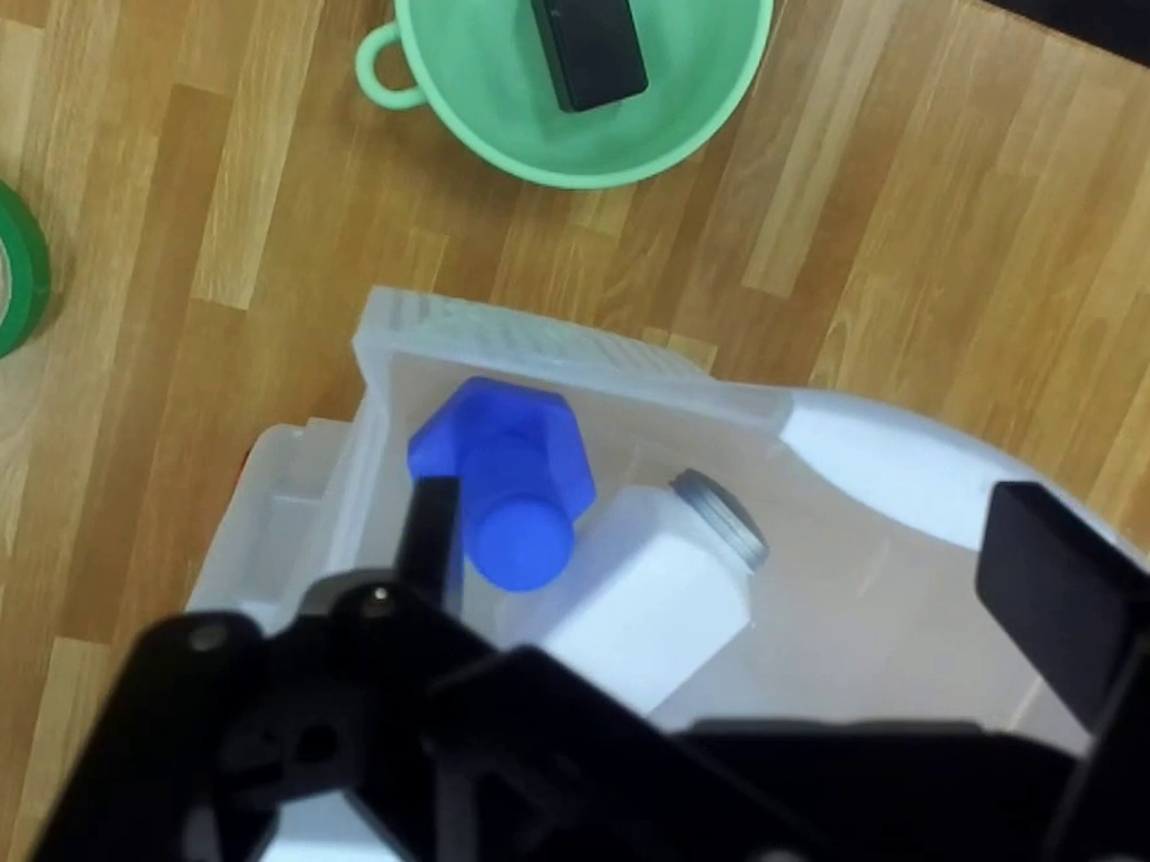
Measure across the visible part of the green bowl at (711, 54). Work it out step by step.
Physical size ≈ 17.1 cm
Edges: (354, 56), (763, 56)
Size in the image = 763 − 354 = 409 px
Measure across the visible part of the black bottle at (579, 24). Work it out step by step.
Physical size ≈ 4.0 cm
Edges: (540, 34), (631, 11)
Size in the image = √((631 − 540)² + (34 − 11)²) = 94 px
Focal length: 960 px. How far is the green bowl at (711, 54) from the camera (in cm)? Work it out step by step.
Distance from the camera = focal length × physical size / size in the image = 960 × 17.1 / 409 = 40.1 cm
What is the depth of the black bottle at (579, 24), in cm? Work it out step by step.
Distance from the camera = focal length × physical size / size in the image = 960 × 4.0 / 94 = 40.9 cm
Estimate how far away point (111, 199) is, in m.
0.436
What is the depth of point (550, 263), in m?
0.474
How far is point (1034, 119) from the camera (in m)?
0.493
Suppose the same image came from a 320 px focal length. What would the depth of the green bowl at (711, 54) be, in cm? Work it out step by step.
Distance from the camera = focal length × physical size / size in the image = 320 × 17.1 / 409 = 13.4 cm
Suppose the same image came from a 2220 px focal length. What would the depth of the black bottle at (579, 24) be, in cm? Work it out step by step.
Distance from the camera = focal length × physical size / size in the image = 2220 × 4.0 / 94 = 94.5 cm
